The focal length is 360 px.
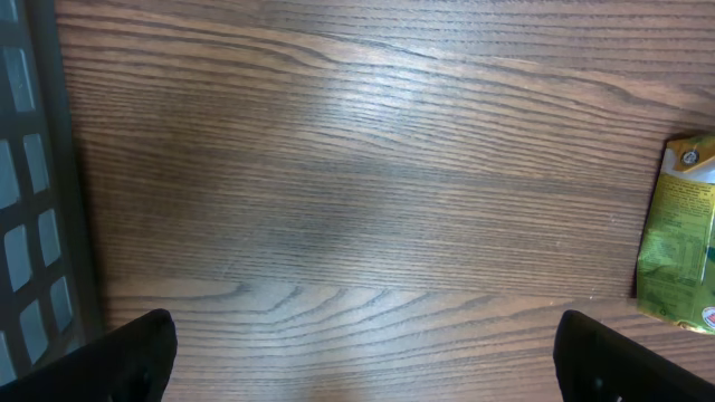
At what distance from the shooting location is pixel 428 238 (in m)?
0.256

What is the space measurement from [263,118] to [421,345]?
0.670 ft

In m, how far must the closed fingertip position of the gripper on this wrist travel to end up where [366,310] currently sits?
0.179

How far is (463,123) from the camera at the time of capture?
0.234 m

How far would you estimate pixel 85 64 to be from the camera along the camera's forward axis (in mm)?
204

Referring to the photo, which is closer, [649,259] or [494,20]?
[494,20]

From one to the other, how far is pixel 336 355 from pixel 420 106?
0.632 feet

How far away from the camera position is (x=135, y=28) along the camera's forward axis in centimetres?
20.1

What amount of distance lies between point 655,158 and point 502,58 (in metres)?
0.138

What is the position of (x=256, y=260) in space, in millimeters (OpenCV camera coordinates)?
(-71, 40, 249)

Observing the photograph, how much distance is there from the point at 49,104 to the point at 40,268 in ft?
0.289

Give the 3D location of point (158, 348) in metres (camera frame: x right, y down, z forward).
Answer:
(-0.049, 0.036, 0.087)

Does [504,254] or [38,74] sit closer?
[38,74]

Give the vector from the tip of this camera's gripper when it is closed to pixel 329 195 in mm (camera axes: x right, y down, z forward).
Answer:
(-19, -38, 145)

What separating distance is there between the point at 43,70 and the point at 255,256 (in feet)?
0.507

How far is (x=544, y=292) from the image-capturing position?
27.9 centimetres

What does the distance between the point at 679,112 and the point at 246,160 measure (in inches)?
11.57

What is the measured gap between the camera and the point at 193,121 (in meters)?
0.218

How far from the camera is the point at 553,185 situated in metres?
0.253

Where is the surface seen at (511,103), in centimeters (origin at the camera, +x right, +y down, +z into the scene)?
(9.8, -6.4, 23.3)

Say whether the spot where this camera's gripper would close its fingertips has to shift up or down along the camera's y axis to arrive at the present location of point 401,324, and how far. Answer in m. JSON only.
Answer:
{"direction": "down", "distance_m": 0.059}

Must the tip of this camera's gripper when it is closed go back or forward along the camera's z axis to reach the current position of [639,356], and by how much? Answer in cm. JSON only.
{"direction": "back", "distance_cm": 2.7}

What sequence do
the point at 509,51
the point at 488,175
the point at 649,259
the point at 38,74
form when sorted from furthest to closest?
the point at 649,259
the point at 488,175
the point at 509,51
the point at 38,74

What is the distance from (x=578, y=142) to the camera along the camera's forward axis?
0.246 m

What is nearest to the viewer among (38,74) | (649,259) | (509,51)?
(38,74)

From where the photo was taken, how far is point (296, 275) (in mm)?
255
